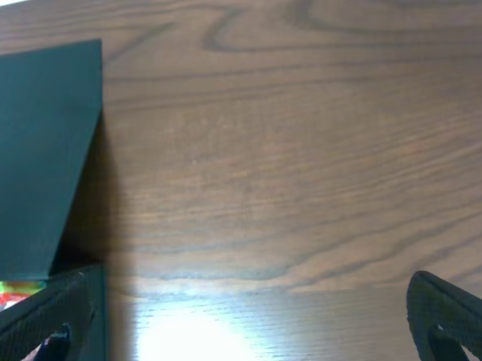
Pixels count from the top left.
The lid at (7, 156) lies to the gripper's left.
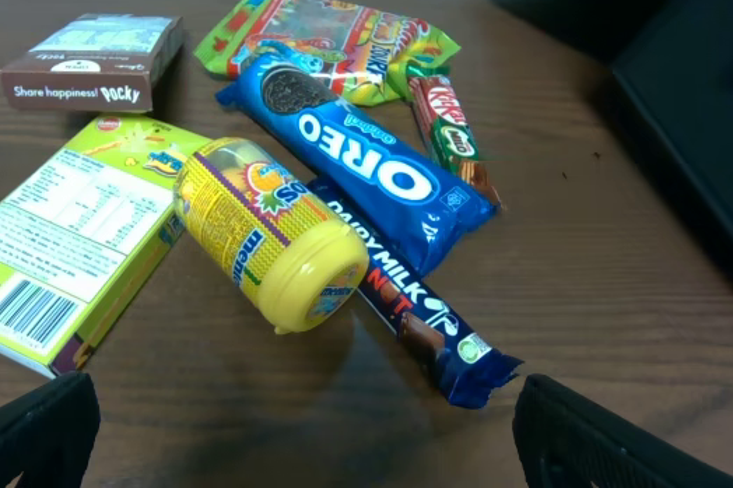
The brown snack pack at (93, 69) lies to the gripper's left.
